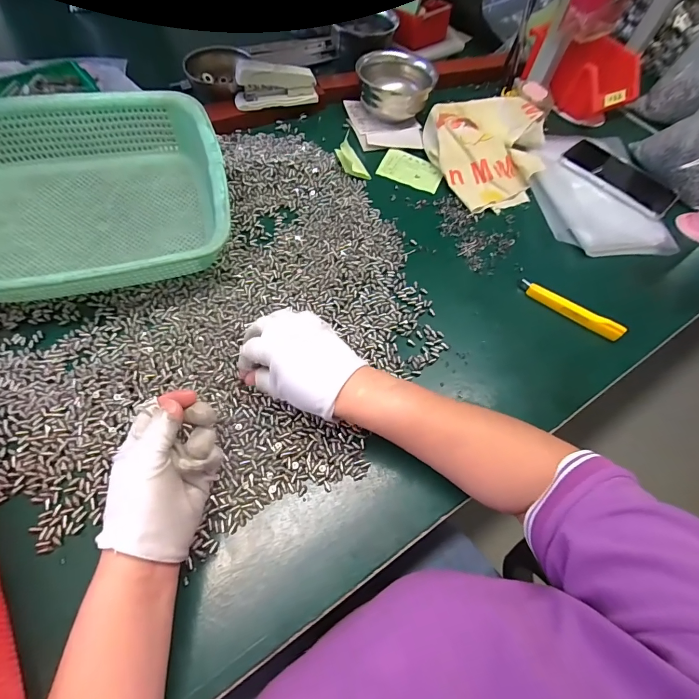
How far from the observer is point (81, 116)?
0.417 metres

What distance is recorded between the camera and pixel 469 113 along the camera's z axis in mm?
588

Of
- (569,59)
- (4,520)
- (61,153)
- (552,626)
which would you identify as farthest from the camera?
(569,59)

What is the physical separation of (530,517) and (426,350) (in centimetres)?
18.8

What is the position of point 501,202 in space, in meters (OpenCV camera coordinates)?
(0.218, -0.212, 0.540)

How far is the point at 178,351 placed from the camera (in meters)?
0.393

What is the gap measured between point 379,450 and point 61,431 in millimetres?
296

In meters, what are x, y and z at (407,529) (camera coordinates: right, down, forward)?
(0.051, 0.158, 0.330)

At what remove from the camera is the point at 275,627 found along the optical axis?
0.964 feet

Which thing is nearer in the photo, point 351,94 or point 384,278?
point 384,278

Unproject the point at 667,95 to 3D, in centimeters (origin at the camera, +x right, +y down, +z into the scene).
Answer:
(55.3, -44.1, 65.3)

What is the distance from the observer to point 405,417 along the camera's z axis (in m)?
0.315

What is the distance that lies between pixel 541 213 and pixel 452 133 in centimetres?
17.4

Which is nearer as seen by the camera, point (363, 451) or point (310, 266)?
point (363, 451)

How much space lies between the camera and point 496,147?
0.568 meters

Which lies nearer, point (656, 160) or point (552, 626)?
point (552, 626)

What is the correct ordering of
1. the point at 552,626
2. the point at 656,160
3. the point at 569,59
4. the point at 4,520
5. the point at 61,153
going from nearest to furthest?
the point at 552,626 → the point at 4,520 → the point at 61,153 → the point at 656,160 → the point at 569,59

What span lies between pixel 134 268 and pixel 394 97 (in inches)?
18.44

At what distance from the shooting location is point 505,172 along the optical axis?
56.9 cm

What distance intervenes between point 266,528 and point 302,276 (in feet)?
0.897

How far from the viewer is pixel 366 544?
32.5cm

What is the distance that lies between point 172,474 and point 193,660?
0.142 metres

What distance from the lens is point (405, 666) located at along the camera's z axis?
237 mm
